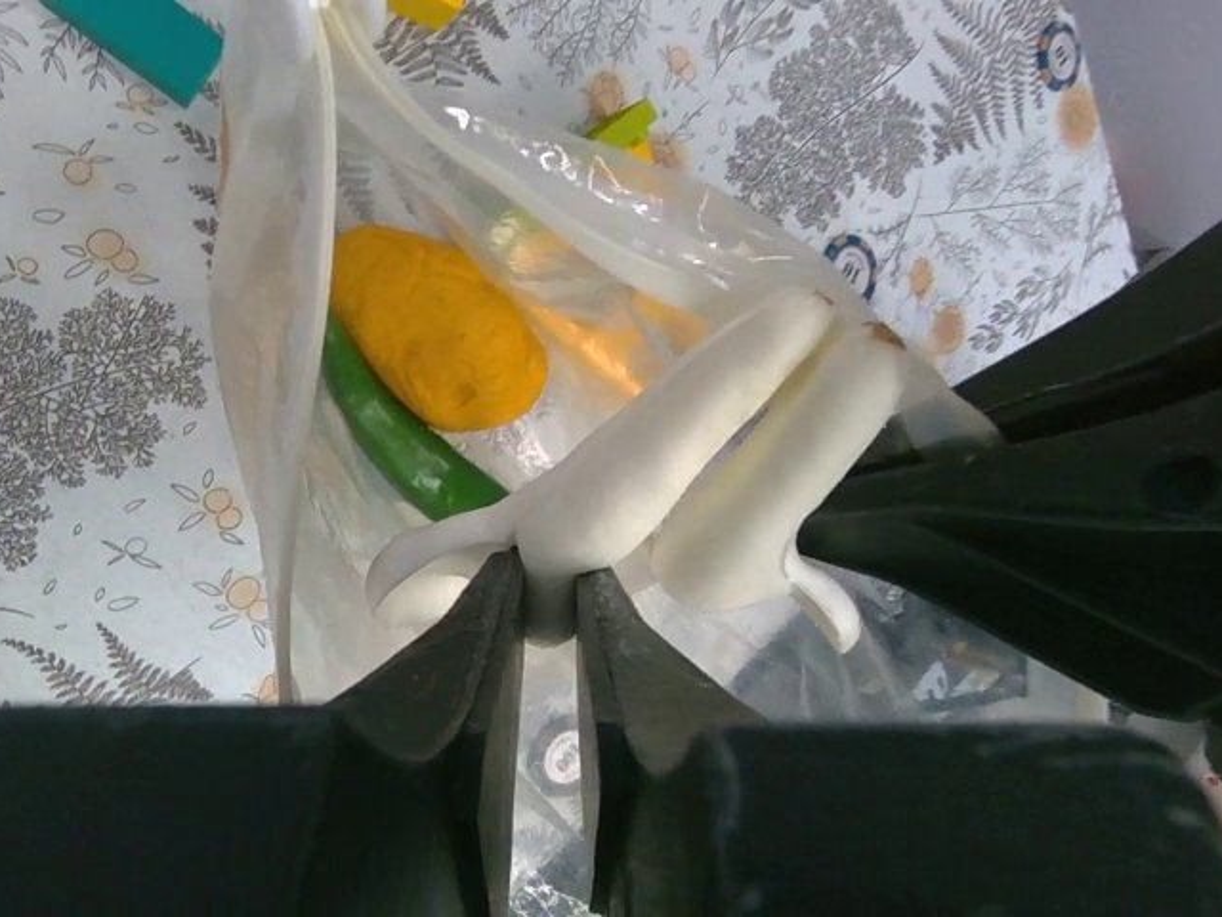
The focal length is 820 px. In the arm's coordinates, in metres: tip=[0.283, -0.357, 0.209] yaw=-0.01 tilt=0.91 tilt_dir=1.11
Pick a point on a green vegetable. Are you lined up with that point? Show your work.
Green vegetable: pixel (398, 440)
Where the gripper would land if lowered straight down: (311, 478)
Gap right in the picture ≈ 0.023 m
Gap up in the picture ≈ 0.016 m
Picture right, in the arm's axes = (cos(yaw), sin(yaw)) = (cos(-0.01), sin(-0.01)) = (1.000, -0.010)
Picture up, in the arm's axes = (-sin(yaw), cos(yaw)) = (0.010, 1.000)
Move = gap right * picture right + gap up * picture up = 0.023 * (1.000, -0.010) + 0.016 * (0.010, 1.000) = (0.023, 0.016) m
Goal = tip + move = (0.283, -0.357) + (0.023, 0.016) = (0.306, -0.341) m
Distance to move = sqrt(0.023^2 + 0.016^2) = 0.028 m
Lined up (within 0.02 m)? 0.028 >= 0.02, so no
